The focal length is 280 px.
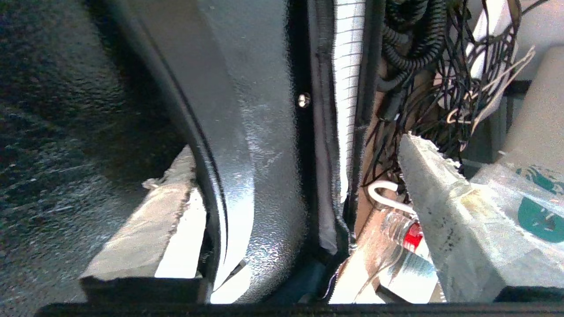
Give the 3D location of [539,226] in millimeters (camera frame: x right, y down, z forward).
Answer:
(389, 99, 426)

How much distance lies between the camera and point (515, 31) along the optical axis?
0.59 m

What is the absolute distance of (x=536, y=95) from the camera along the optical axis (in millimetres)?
602

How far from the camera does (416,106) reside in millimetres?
499

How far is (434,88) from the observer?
513mm

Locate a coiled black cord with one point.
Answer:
(414,30)

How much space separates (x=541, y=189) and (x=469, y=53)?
26.4cm

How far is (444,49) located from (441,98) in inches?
3.67

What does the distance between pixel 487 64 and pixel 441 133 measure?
186 mm

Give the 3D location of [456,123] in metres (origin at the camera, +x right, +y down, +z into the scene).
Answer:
(0.348, -0.074, 0.564)

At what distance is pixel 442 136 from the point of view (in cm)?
55.6

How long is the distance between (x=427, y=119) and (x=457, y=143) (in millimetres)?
97

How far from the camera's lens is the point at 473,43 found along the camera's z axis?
0.52 meters

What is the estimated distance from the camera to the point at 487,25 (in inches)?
20.13

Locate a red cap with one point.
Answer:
(414,236)

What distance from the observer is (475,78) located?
0.57 metres
